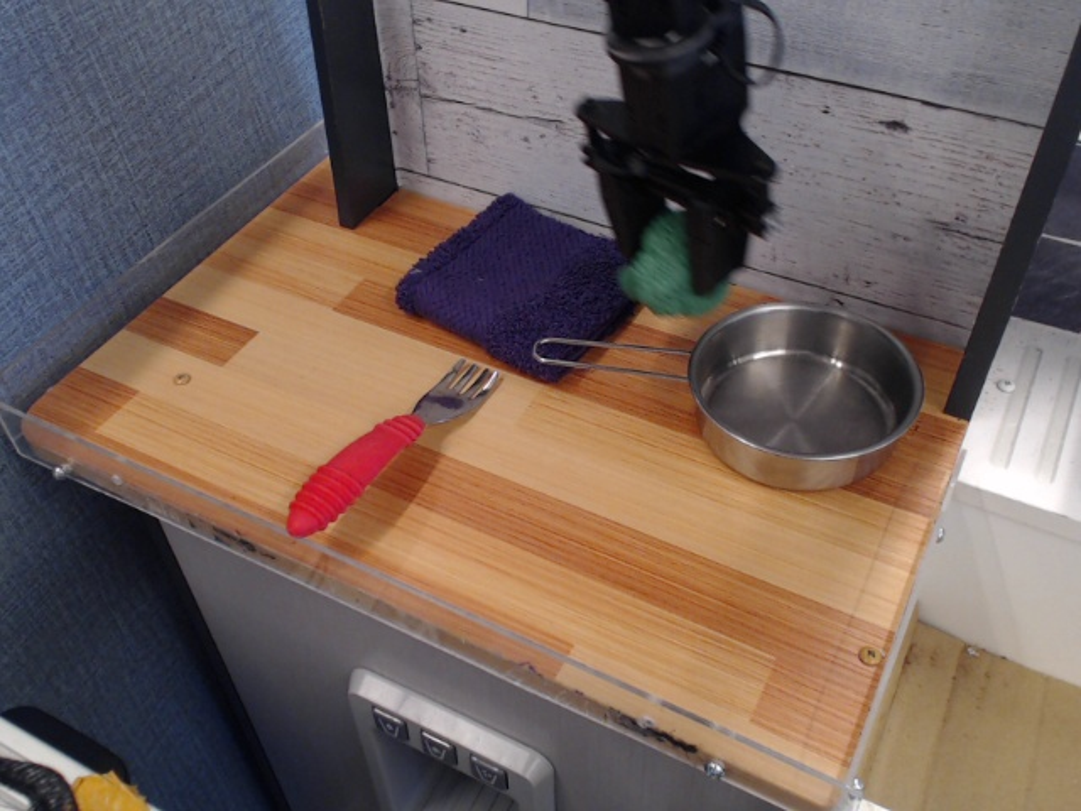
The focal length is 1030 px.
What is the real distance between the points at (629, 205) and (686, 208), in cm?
4.4
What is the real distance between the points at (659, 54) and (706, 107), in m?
0.039
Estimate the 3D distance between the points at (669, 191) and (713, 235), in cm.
3.2
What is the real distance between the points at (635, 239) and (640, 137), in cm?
6.0
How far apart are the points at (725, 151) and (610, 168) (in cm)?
5.6
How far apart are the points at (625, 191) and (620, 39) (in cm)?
7.6
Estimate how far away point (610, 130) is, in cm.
42.9
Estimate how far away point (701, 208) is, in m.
0.404
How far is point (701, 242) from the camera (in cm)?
41.6
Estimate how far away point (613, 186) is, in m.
0.441
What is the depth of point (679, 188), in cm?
42.3
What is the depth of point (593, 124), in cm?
43.9
